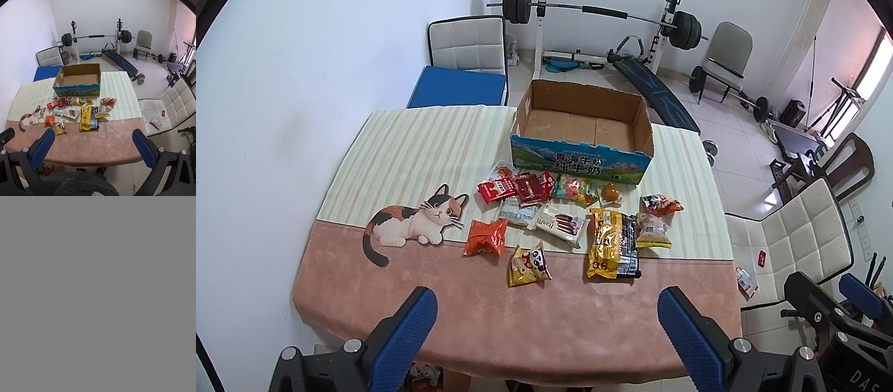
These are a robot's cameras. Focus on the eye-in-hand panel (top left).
Query: distance from camera to the orange bag located at (49, 120)?
Result: 53.5 centimetres
Query: What is the distance between the camera and the yellow panda bag located at (60, 128)?
Result: 51.7 centimetres
Query: How far does the camera sit from the barbell rack located at (96, 36)?
Result: 169.2 centimetres
Query: Is the distance from the camera to point (90, 165) greater than the distance to point (82, 28)?
Result: no
Query: Please verify whether the lens is less than 80 centimetres from point (30, 125).
Result: yes
Query: Of the two, point (88, 70) and point (53, 158), which one is farther back?
Result: point (88, 70)
Query: Between point (82, 148) and point (29, 77), which is nearer the lens?
Result: point (82, 148)
Query: dist the orange bag located at (49, 120) to point (30, 125)?
Result: 20.6 centimetres
